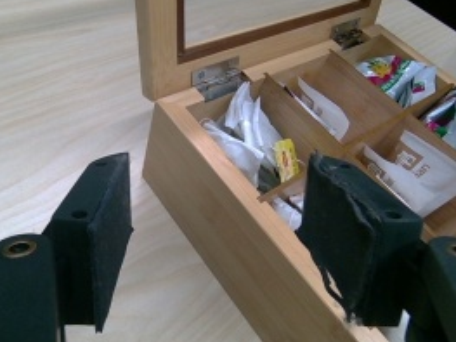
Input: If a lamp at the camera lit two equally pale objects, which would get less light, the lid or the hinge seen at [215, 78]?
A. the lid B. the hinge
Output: A
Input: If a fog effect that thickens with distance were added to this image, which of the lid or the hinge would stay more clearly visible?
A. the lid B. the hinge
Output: B
